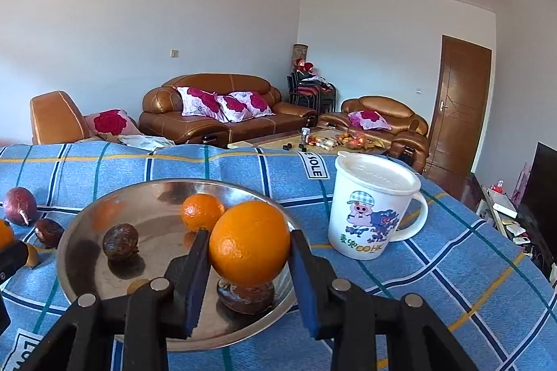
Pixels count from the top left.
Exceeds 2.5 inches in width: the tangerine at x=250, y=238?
No.

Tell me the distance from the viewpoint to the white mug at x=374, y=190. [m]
Roughly 0.206 metres.

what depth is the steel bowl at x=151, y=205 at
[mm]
Roughly 291 millimetres.

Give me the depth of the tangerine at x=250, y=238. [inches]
Roughly 4.0 inches.

